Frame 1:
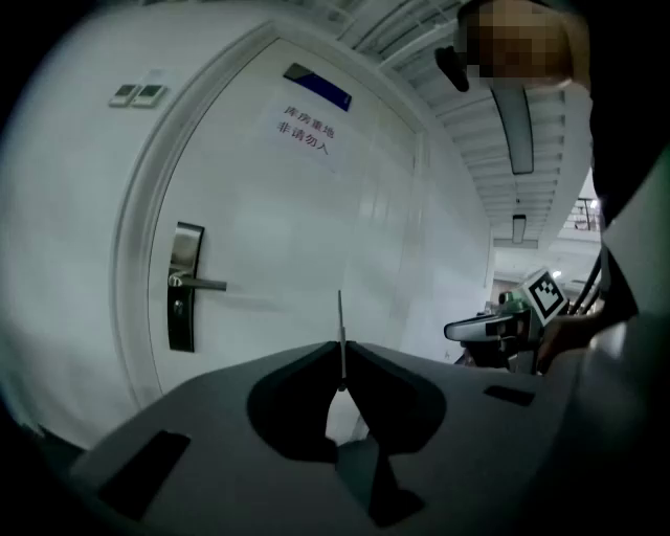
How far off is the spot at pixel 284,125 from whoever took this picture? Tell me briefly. Depth: 0.382 meters.
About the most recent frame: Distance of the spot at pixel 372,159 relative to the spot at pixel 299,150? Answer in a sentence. I'd say 0.322 meters.
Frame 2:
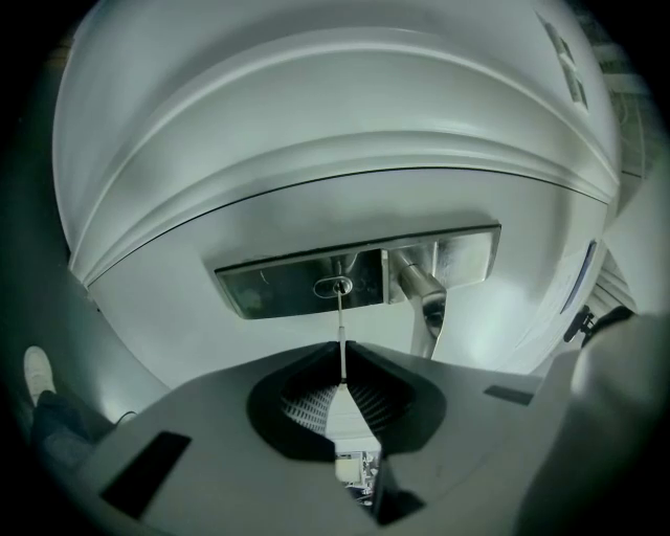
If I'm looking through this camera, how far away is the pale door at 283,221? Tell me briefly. About 0.134 meters from the camera.
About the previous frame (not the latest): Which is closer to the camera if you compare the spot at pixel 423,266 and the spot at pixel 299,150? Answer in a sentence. It looks like the spot at pixel 299,150 is nearer.
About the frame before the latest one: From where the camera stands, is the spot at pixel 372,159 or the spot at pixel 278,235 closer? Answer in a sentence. I'd say the spot at pixel 278,235.
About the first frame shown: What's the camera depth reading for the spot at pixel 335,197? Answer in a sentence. The camera is 0.504 meters from the spot at pixel 335,197.
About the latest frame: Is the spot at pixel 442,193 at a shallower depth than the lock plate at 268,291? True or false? true
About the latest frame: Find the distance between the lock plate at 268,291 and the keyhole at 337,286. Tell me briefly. Best guess: 0.073 meters.
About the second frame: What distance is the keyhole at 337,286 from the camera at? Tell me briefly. 0.154 meters or so.
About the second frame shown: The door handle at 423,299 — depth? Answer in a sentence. Its depth is about 0.113 meters.
